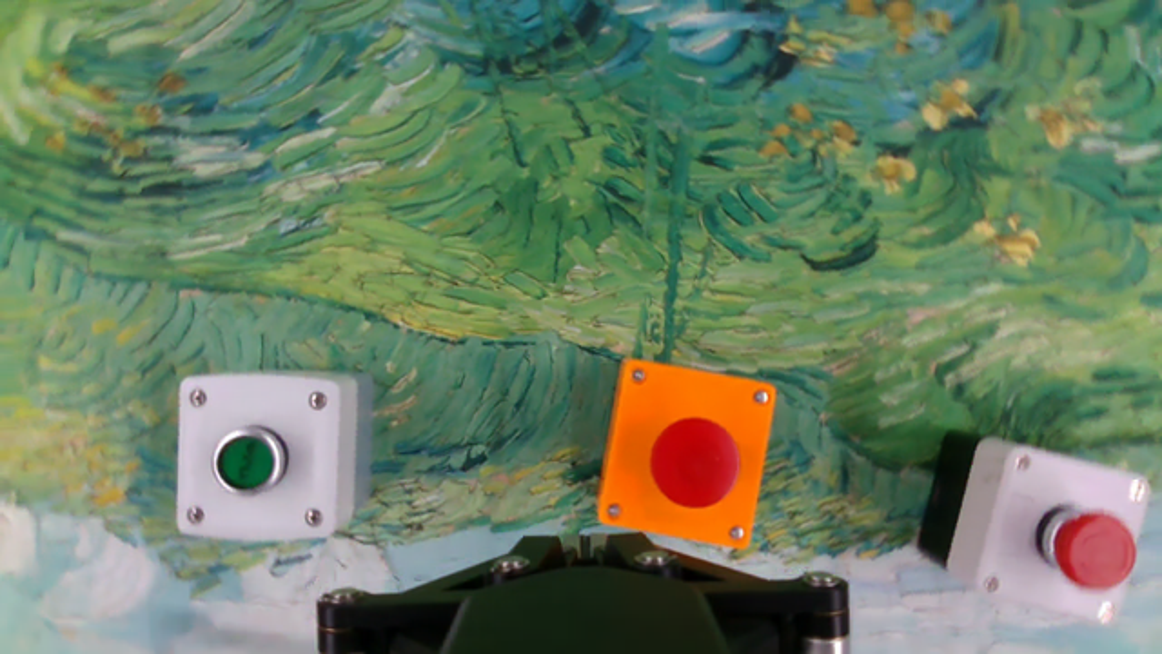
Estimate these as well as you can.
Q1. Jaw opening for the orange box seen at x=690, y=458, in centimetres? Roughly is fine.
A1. 7 cm

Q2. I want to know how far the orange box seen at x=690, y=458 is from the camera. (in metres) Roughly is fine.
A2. 0.36 m

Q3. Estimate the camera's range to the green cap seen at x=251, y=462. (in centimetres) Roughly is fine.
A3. 36 cm

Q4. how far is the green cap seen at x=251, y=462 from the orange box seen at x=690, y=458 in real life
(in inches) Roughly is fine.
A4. 8 in

